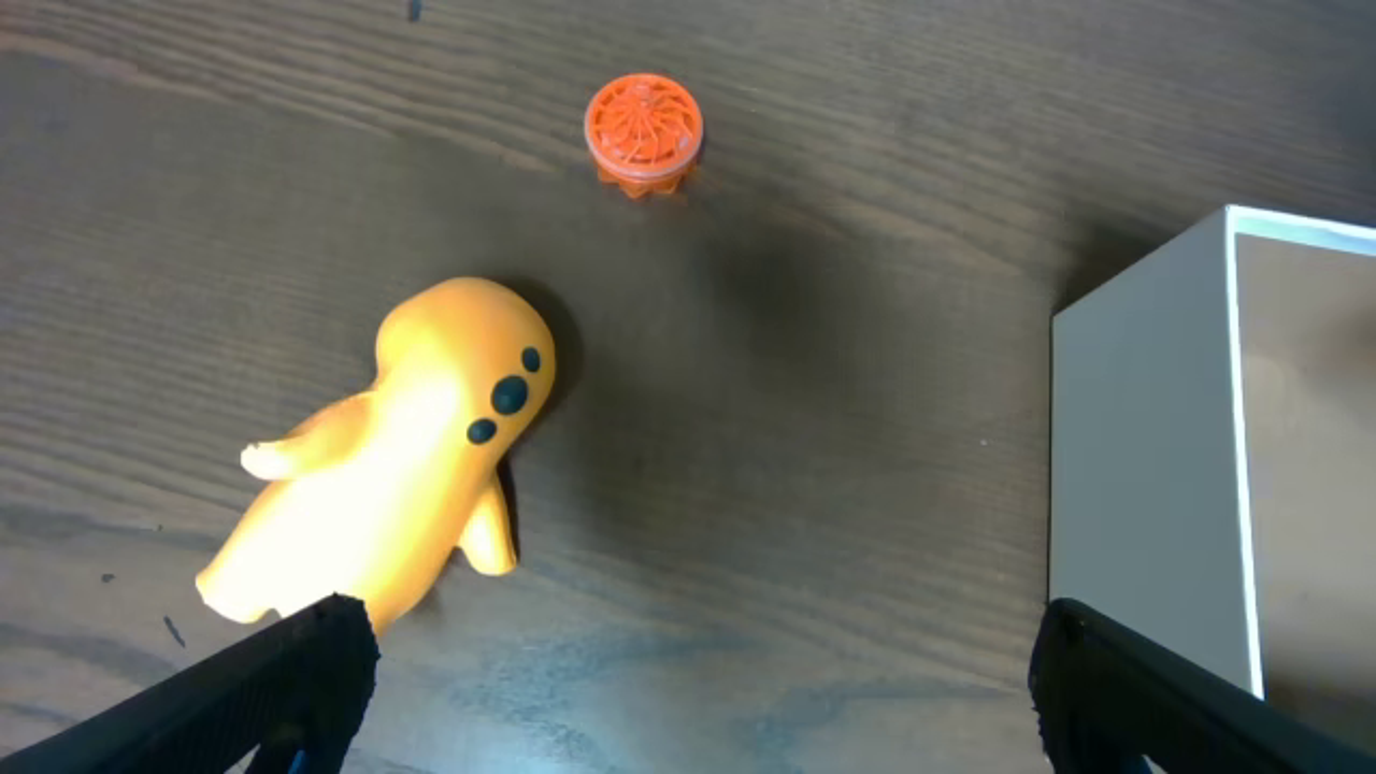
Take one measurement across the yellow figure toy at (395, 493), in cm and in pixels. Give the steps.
True size ≈ 11.9 cm
Edges: (274, 608), (551, 347)
Size in pixels = √((551 − 274)² + (608 − 347)²) = 381 px
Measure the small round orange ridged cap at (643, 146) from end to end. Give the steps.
True size ≈ 5.4 cm
Edges: (643, 74), (643, 194)
Size in pixels = 194 − 74 = 120 px
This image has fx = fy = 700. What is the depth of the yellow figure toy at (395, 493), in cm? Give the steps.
Depth = focal length × true size / size in pixels = 700 × 11.9 / 381 = 21.9 cm
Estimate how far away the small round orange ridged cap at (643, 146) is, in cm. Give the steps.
Depth = focal length × true size / size in pixels = 700 × 5.4 / 120 = 31.5 cm
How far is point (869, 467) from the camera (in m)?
0.295
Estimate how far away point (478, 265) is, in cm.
30.6
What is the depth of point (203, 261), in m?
0.298
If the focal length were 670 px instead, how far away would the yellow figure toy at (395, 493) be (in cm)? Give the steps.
Depth = focal length × true size / size in pixels = 670 × 11.9 / 381 = 20.9 cm
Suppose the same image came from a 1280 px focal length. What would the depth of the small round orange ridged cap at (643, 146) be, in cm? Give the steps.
Depth = focal length × true size / size in pixels = 1280 × 5.4 / 120 = 57.6 cm
